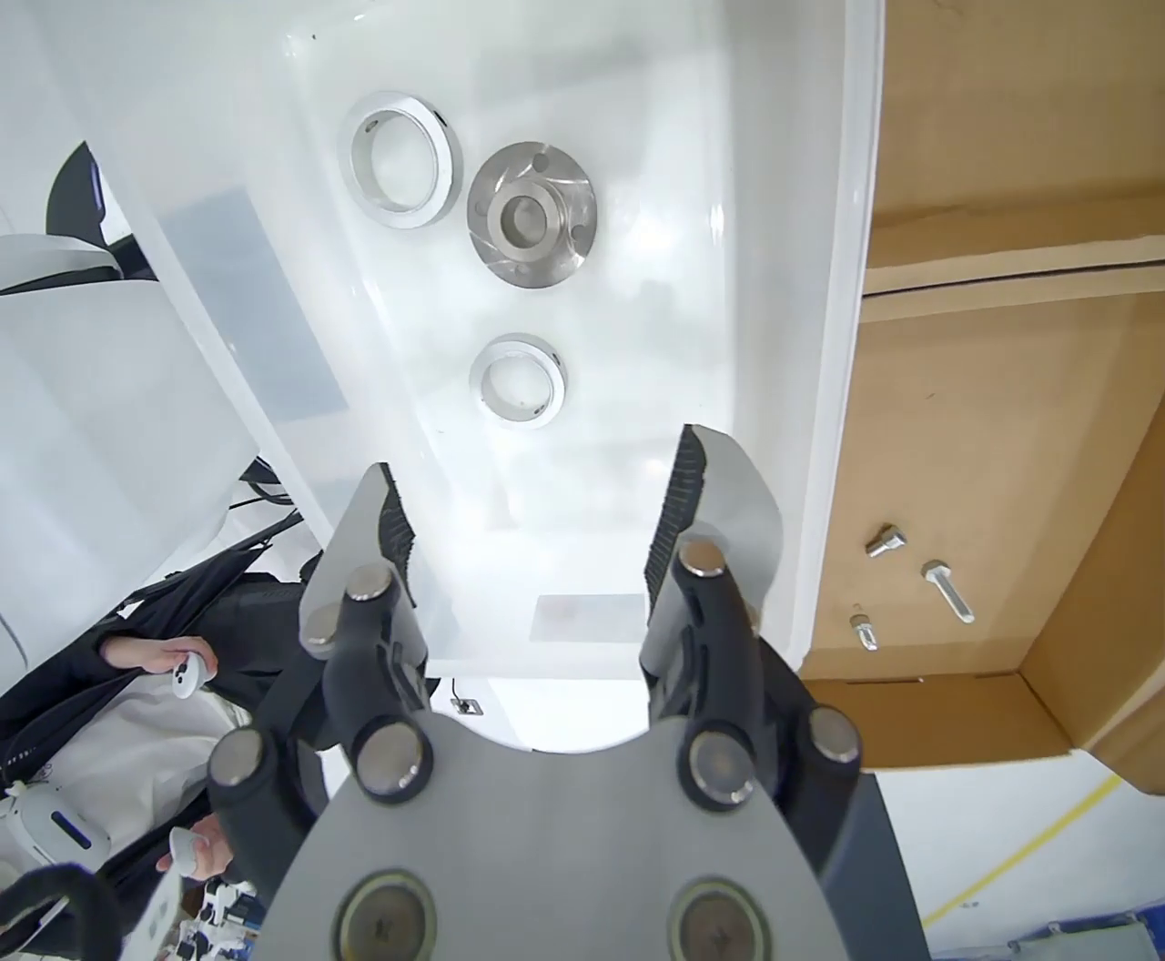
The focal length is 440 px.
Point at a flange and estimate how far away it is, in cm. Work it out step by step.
Location: (566, 205)
Edge pixels: (466, 215), (597, 215)
Size in the image = 597 - 466 = 131 px
Physical size ≈ 5.5 cm
Distance from the camera = focal length × physical size / size in the image = 440 × 5.5 / 131 = 18.5 cm
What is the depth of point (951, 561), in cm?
25.2
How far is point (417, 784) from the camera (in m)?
0.054
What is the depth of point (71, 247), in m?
0.278
